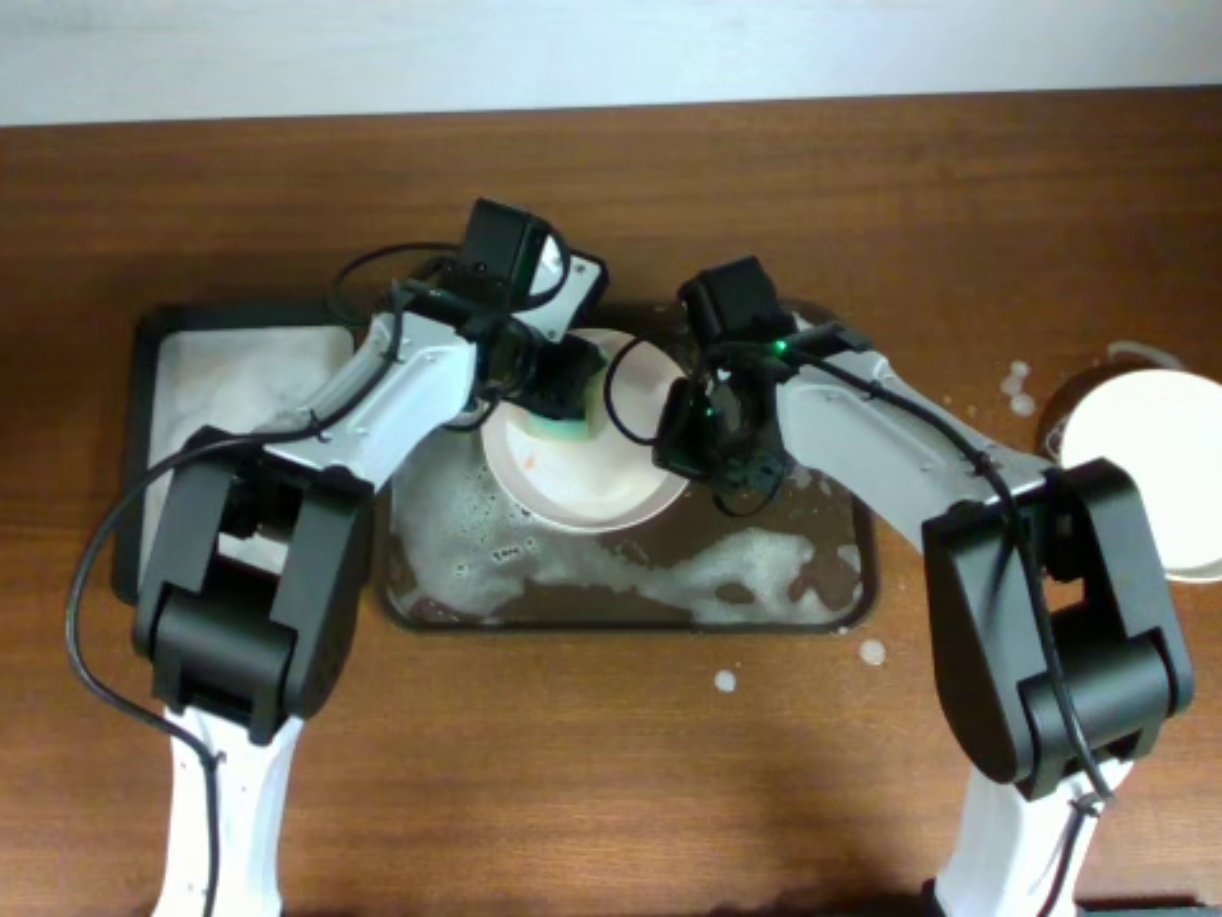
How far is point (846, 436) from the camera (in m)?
0.619
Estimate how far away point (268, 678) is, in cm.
54.7
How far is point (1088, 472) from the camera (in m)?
0.514
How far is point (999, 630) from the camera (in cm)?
49.3
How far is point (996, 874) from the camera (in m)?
0.613
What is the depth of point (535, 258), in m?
0.809
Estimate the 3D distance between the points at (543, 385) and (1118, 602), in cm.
47.3
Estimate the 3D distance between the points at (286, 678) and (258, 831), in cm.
13.6
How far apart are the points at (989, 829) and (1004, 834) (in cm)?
1.6
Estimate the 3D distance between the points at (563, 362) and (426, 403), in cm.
23.4
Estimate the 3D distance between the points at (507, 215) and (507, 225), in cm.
0.7
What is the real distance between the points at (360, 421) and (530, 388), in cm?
29.3
